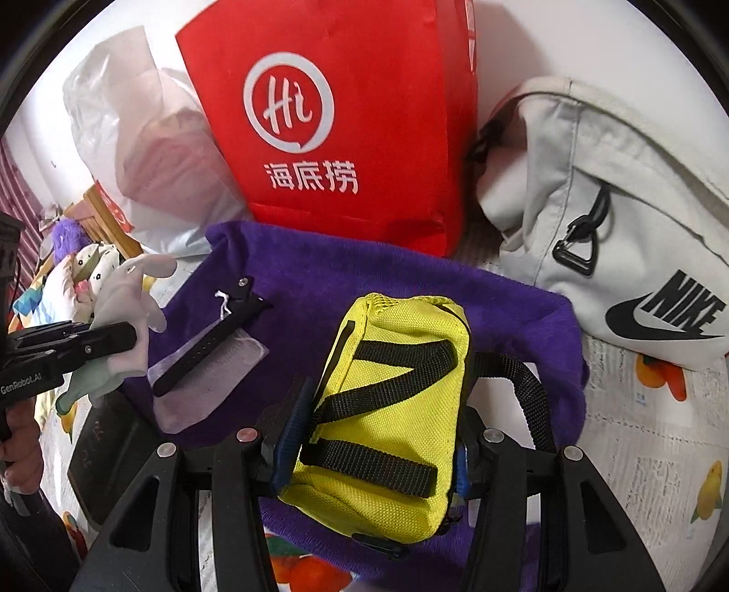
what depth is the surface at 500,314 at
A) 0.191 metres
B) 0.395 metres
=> A) 0.191 metres
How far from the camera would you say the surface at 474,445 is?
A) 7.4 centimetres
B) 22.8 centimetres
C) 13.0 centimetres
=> A) 7.4 centimetres
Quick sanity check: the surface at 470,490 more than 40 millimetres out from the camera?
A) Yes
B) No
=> A) Yes
